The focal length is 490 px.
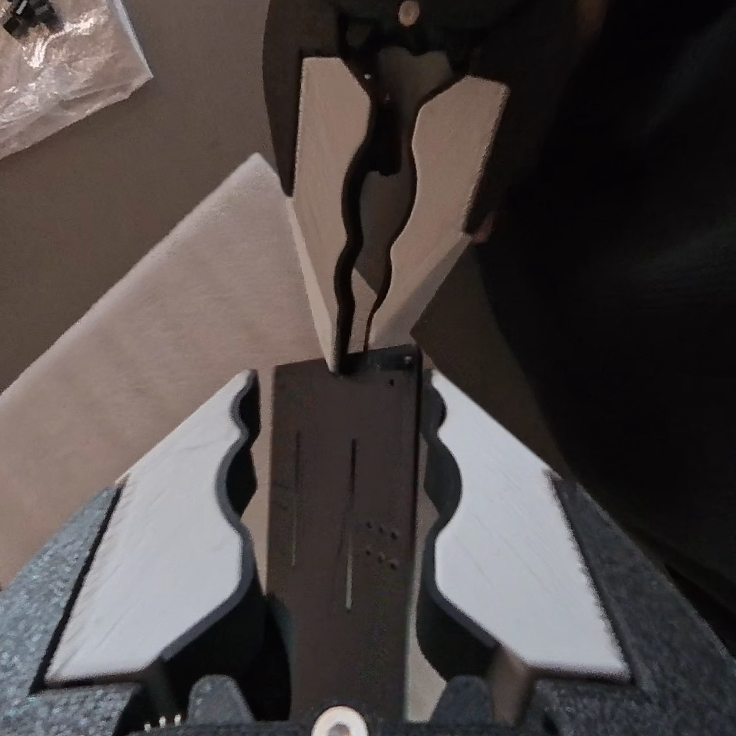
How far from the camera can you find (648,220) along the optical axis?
0.181 meters

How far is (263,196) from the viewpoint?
27.1cm

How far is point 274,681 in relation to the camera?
0.195 m

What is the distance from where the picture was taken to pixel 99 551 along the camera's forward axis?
7.3 cm

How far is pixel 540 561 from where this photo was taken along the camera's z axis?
74 millimetres

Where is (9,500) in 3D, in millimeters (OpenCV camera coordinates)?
(-213, 80, 271)

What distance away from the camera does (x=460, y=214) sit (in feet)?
0.529

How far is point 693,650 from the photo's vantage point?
2.45 inches

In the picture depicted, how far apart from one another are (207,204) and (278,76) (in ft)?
0.402

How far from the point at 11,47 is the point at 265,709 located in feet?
1.222

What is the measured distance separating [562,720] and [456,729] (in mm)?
15

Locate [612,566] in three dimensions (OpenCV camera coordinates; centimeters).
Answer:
(3.8, 3.1, 7.4)

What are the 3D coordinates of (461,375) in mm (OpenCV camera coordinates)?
(49, 6, 265)

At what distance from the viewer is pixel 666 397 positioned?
18.0cm

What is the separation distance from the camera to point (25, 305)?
0.277 m
